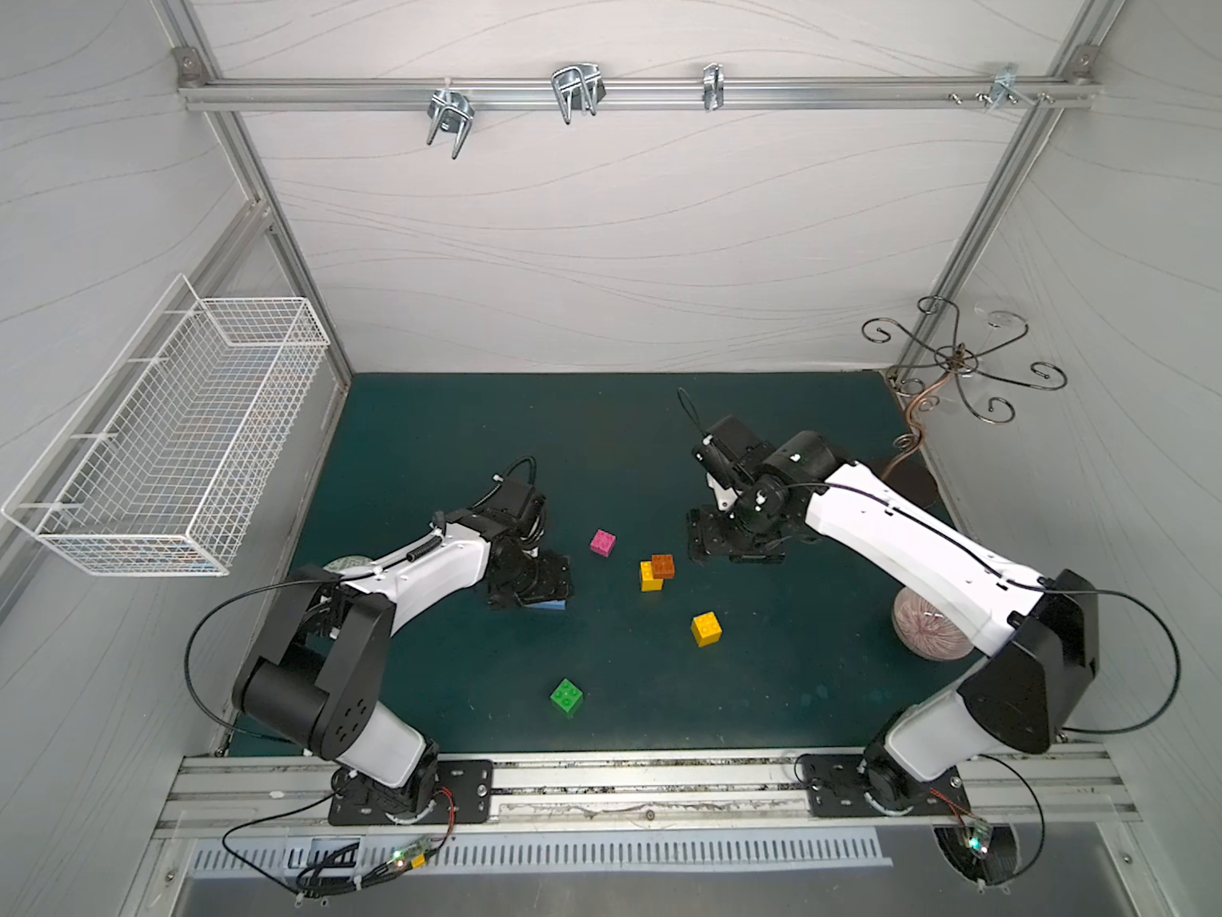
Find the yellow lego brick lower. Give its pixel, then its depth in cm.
(706, 628), 85.6 cm
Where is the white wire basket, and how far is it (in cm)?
(144, 461), 67.7 cm
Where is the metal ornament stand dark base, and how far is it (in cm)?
(937, 319), 114.0 cm
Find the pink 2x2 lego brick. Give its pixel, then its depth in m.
(603, 542), 0.962 m
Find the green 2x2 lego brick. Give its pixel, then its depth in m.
(566, 697), 0.793 m
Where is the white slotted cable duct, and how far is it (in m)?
(453, 850), 0.713 m
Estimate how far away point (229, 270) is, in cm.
83.8
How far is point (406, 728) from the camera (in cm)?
62.7
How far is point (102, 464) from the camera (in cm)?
62.2
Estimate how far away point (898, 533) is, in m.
0.50
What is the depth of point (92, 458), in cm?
60.9
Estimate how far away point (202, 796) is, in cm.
76.2
